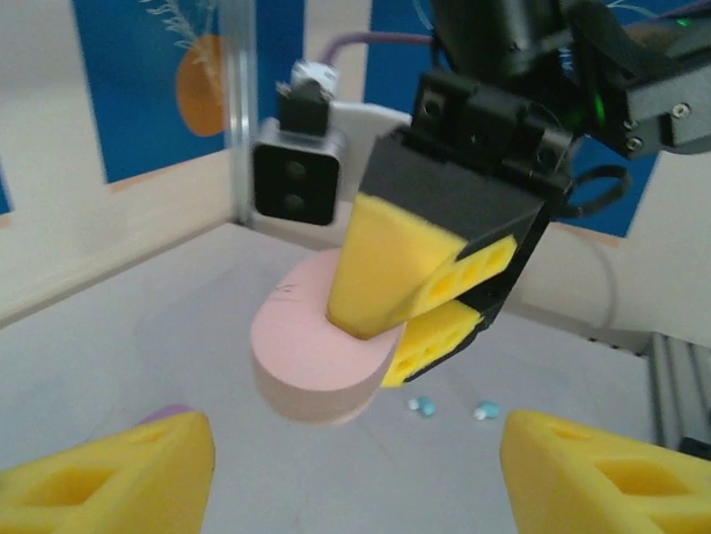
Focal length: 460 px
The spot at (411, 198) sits 13 cm from the camera.
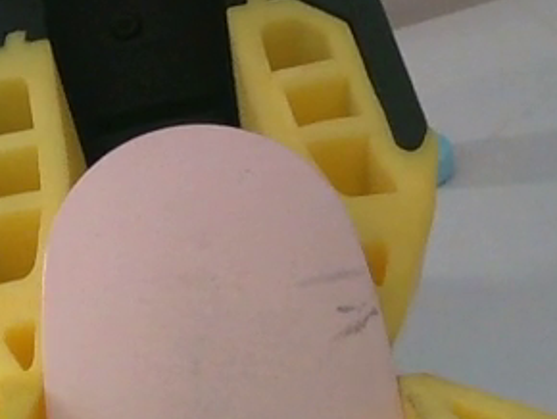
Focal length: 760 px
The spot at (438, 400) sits 9 cm from the camera.
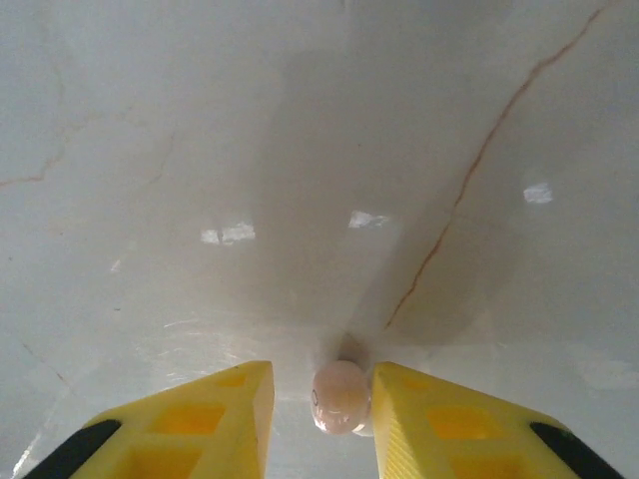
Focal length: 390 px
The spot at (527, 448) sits 6 cm from the camera.
